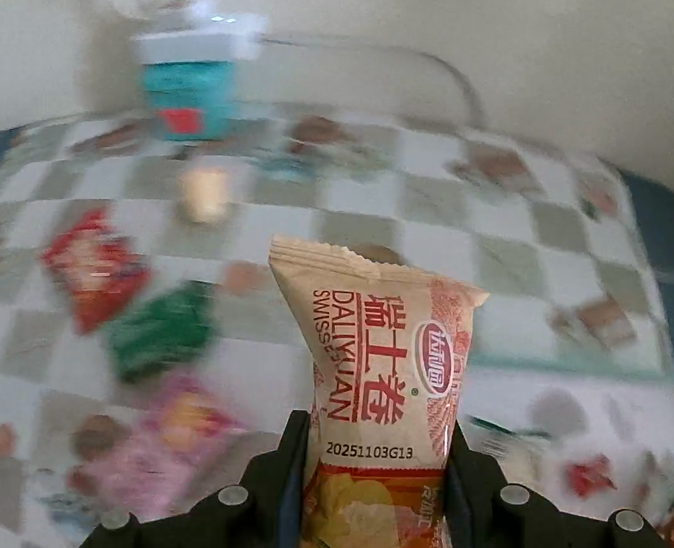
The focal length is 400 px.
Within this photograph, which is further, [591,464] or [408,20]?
[408,20]

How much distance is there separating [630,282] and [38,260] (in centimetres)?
57.8

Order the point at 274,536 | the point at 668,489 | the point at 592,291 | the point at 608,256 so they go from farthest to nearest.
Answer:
1. the point at 608,256
2. the point at 592,291
3. the point at 668,489
4. the point at 274,536

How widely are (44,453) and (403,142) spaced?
0.43 m

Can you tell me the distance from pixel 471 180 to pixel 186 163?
280 millimetres

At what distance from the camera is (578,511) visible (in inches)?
8.06

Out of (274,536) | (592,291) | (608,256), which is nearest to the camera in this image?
(274,536)

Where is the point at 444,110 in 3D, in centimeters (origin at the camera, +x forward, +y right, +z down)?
(40.9, 11.7, -18.8)

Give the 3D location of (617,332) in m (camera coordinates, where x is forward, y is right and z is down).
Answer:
(0.286, 0.252, 0.046)

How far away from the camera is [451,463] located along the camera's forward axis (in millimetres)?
86

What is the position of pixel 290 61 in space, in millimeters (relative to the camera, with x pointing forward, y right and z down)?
(373, -52, -226)

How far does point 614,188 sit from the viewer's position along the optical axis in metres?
0.38

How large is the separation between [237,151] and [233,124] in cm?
4.8

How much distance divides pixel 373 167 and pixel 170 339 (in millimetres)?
238

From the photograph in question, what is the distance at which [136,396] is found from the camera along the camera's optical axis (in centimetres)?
24.0

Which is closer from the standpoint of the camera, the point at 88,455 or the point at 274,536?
the point at 274,536

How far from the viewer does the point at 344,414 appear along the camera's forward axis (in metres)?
0.09

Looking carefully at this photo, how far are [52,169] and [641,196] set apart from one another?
0.72 metres

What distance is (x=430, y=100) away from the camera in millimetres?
400

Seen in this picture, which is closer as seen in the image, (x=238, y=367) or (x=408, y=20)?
(x=238, y=367)

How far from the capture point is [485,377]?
0.26 meters

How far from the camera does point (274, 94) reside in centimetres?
40.7

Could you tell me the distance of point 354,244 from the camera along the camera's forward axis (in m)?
0.32
